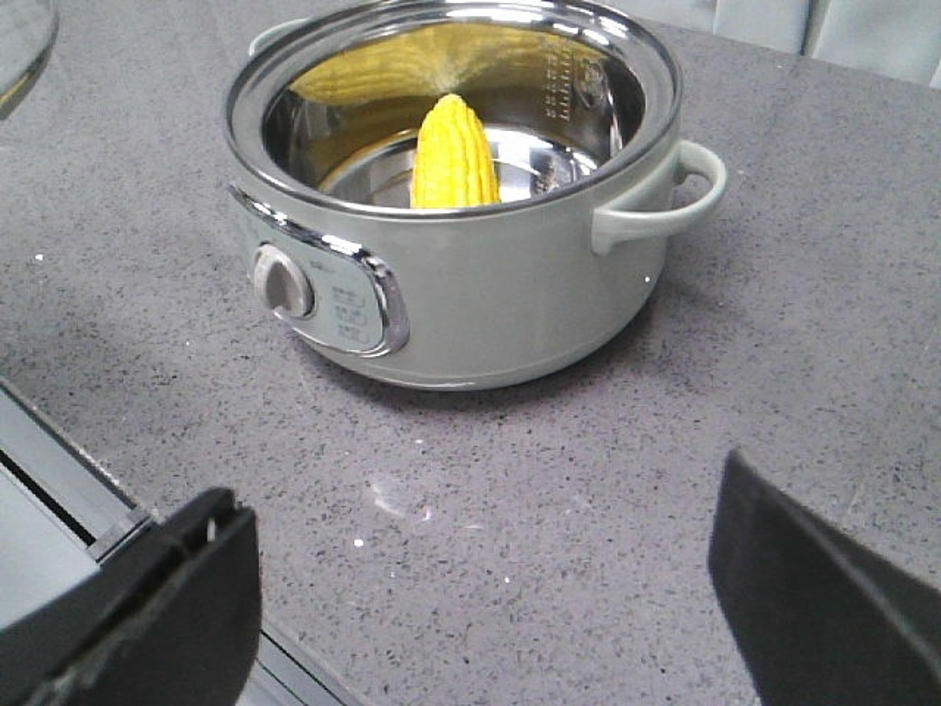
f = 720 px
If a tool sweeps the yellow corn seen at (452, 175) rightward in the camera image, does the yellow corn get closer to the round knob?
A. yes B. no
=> B. no
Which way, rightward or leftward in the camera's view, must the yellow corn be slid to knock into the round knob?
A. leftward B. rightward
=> A. leftward
